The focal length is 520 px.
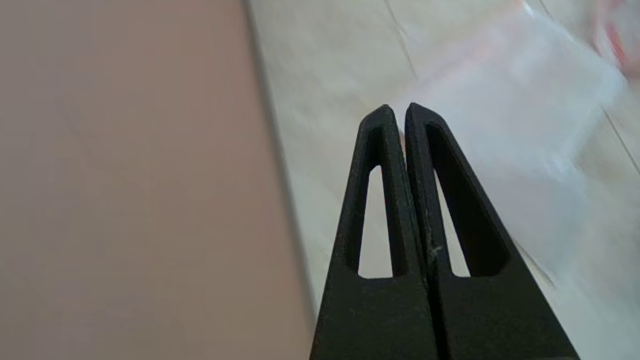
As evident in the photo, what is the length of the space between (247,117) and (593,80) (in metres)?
0.56

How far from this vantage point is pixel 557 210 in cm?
75.3

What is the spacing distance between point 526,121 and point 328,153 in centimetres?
37.8

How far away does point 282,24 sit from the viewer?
3.745 feet

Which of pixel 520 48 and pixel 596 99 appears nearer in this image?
pixel 596 99

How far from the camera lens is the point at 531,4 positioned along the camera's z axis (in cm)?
101.5

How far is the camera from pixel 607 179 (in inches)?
34.49

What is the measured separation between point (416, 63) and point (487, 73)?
6.34 inches

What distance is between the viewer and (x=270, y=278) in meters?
0.73

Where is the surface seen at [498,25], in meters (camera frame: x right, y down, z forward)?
(0.355, -0.307, 0.976)

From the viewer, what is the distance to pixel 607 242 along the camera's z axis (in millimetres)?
831

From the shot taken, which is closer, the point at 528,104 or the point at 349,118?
the point at 528,104

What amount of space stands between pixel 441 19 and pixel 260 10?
1.356ft

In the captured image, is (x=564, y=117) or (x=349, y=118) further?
(x=349, y=118)

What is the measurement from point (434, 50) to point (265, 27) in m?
0.39

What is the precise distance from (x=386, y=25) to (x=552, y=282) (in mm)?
610

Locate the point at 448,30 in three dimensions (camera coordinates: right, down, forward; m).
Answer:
(0.269, -0.314, 1.039)

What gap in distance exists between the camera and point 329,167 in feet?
3.25

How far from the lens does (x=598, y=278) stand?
2.662 feet

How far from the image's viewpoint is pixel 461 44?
1008 mm

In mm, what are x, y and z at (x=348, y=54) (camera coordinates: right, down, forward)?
(62, -268, 1074)
